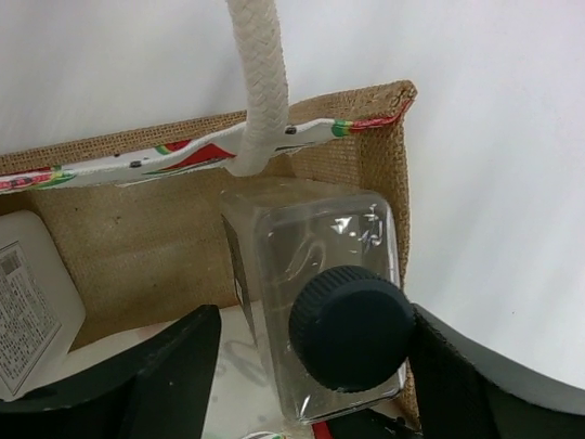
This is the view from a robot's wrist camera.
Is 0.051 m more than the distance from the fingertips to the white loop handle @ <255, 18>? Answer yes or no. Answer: No
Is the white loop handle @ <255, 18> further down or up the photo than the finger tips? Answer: Up
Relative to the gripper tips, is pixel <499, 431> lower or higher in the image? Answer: Lower
